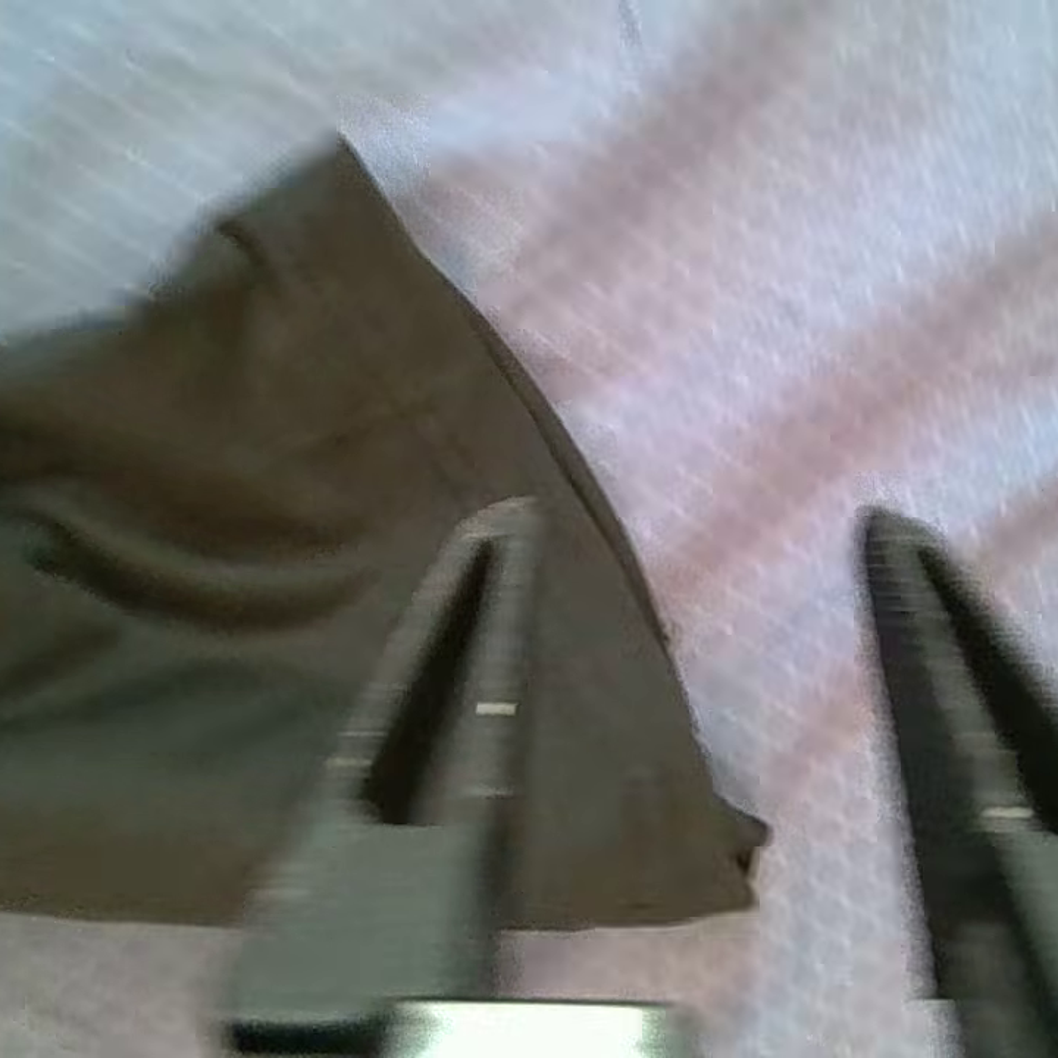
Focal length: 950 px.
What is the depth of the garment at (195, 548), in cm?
19.5
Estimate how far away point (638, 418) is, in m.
0.206
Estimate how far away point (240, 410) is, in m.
0.201
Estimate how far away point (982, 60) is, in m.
0.212
